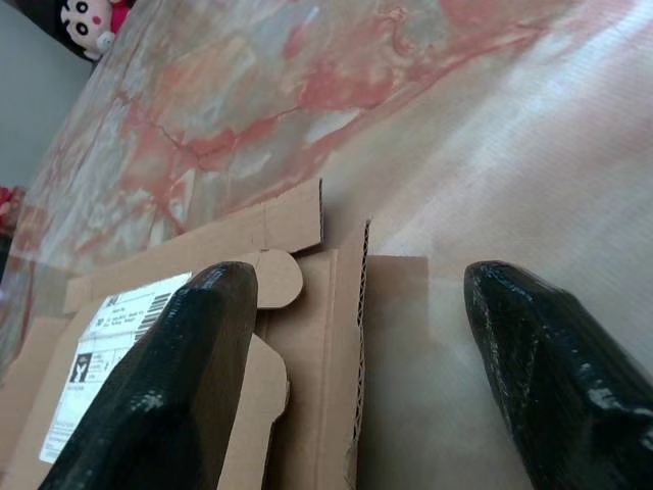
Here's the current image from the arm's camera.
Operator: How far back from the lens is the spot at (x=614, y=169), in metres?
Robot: around 0.089 m
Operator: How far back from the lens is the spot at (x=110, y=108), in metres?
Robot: around 0.448 m
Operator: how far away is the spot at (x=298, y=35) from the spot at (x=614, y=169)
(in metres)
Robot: around 0.172 m
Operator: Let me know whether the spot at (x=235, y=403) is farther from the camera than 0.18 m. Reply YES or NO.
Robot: NO
